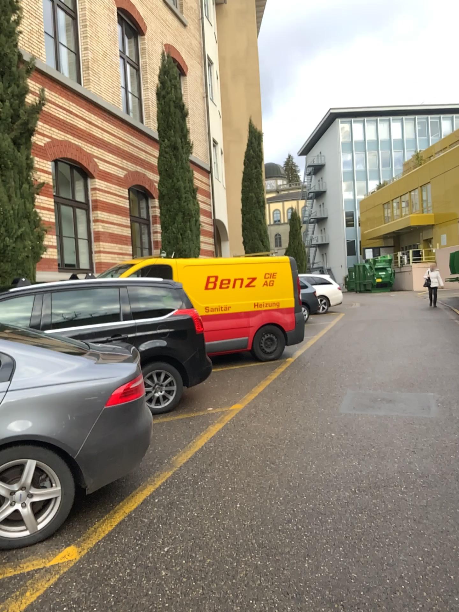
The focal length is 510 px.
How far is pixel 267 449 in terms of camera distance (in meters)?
4.31

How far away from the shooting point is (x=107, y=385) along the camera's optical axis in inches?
134

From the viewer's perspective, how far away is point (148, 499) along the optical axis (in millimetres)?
3523

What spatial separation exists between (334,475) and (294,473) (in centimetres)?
30

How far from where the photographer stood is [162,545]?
295 centimetres

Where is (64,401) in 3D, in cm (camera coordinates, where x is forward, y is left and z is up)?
(320, 103, -64)

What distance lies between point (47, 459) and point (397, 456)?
262 centimetres

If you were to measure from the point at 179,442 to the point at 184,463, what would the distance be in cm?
49

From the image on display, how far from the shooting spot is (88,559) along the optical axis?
2.85 m

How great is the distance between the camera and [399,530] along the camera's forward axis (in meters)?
3.02

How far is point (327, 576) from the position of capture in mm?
2602

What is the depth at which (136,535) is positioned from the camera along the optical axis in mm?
3066

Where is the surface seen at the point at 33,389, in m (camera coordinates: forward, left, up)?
(3.13, 1.19, -0.55)

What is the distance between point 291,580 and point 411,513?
3.44ft

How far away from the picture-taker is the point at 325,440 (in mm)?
4422

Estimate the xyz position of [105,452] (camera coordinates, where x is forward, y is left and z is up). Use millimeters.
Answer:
(3369, 811, -1004)
